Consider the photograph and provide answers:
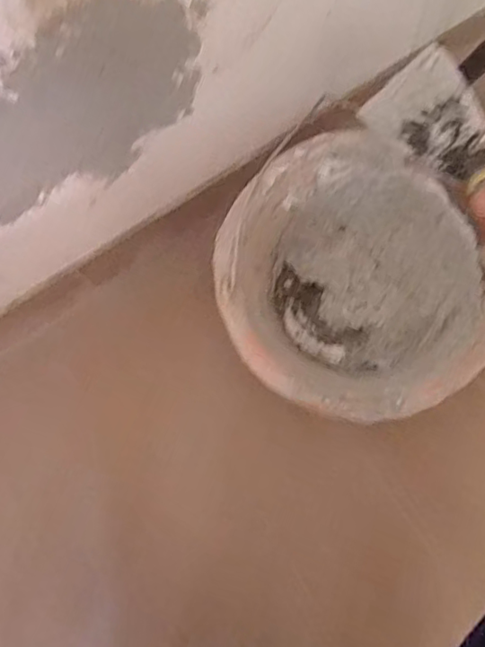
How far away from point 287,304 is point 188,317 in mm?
112

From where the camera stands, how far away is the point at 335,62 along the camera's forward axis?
0.53 meters

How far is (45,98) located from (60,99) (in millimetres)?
11

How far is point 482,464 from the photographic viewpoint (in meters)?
0.63

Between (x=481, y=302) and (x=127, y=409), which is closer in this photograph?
(x=481, y=302)

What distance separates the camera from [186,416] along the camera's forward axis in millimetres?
661

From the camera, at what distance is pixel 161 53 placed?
0.40m

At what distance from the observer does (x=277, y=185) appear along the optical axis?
0.53 m

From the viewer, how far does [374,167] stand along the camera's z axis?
0.55 m

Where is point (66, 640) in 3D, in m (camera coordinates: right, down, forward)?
(-0.177, 0.320, 0.626)

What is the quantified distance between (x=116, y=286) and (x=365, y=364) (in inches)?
11.41

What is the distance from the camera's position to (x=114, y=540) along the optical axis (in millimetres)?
650

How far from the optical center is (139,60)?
15.34 inches

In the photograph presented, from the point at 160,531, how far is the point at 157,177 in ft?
1.22

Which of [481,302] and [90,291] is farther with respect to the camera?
[90,291]

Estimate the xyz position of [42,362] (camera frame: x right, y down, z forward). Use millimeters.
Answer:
(-224, 43, 678)

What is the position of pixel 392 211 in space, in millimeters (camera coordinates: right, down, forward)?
(156, -116, 601)

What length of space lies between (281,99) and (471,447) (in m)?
0.41

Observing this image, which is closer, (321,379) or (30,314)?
(321,379)

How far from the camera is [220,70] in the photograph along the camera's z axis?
44.3 cm

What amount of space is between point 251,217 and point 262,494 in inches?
11.96

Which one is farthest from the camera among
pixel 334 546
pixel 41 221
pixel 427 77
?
pixel 334 546

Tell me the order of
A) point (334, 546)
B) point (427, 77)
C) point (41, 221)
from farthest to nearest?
point (334, 546) > point (41, 221) > point (427, 77)
